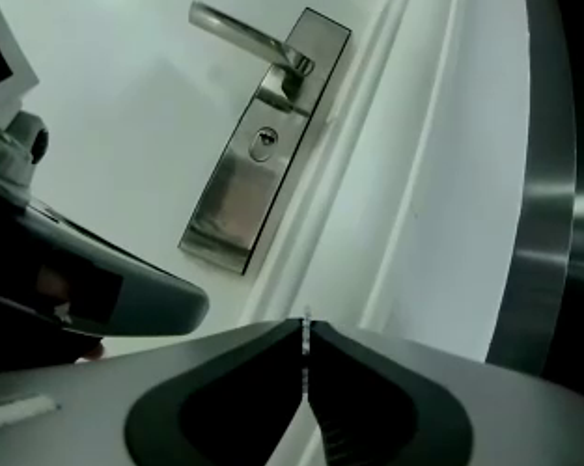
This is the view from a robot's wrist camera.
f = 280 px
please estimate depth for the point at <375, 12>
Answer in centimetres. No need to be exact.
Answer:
30
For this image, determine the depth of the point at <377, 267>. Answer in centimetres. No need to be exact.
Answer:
25
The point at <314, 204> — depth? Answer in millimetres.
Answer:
264
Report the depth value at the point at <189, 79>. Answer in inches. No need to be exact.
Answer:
11
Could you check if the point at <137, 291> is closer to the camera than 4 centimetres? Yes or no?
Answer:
no
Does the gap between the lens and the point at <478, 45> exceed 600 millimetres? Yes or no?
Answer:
no
